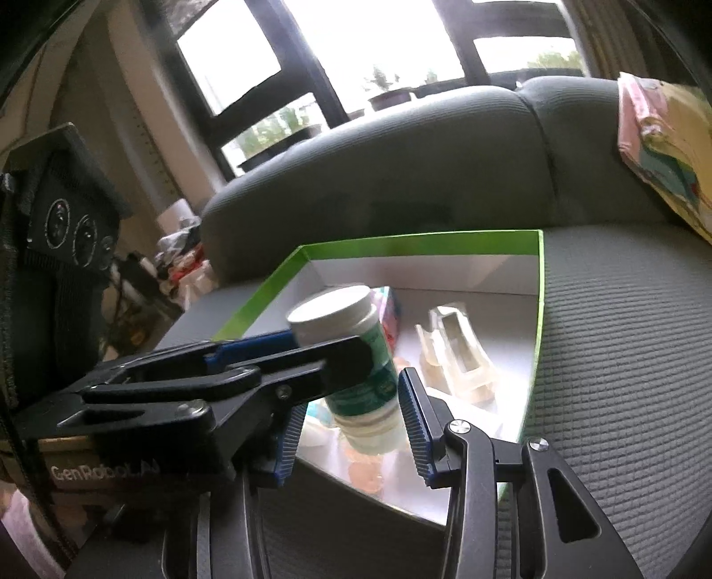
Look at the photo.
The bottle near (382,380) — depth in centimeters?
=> About 10.9 cm.
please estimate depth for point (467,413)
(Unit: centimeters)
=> About 14.4 cm.
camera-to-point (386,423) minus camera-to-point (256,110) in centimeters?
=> About -82.2 cm.
